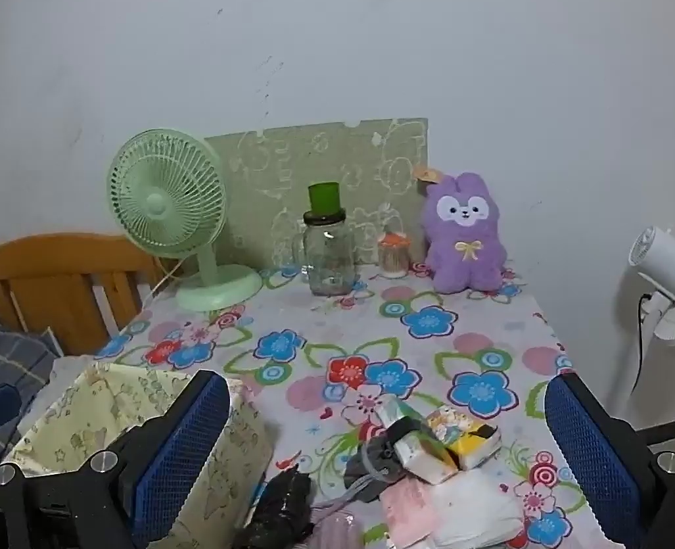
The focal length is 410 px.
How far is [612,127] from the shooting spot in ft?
2.08

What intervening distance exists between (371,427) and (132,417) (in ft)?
0.88

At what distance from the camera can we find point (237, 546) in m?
0.25

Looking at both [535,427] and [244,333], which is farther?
[244,333]

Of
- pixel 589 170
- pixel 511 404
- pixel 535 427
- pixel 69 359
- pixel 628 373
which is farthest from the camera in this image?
pixel 628 373

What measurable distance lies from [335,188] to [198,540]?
543mm

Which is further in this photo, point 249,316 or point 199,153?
point 249,316

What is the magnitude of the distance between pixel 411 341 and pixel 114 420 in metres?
0.40

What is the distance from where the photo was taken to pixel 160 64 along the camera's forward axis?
0.71 m

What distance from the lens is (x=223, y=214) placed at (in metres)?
0.63

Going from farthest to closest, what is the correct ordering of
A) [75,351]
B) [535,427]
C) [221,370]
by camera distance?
[75,351] → [221,370] → [535,427]

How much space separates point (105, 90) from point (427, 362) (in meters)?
0.87

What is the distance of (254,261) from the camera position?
0.86m

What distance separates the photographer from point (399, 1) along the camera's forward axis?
612 mm

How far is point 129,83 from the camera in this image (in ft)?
2.40

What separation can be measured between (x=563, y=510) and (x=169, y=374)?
380 millimetres

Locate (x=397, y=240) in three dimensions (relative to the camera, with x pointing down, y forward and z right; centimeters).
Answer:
(-6.0, 70.1, 10.5)

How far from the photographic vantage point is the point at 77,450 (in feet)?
1.06

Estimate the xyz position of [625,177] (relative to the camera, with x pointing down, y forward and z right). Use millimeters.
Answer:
(-202, 668, 592)

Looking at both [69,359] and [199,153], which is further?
[69,359]

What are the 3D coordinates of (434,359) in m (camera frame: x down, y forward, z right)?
(0.110, 0.502, 0.122)

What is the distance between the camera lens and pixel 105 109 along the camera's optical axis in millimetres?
760

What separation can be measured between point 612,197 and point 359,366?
0.64 m
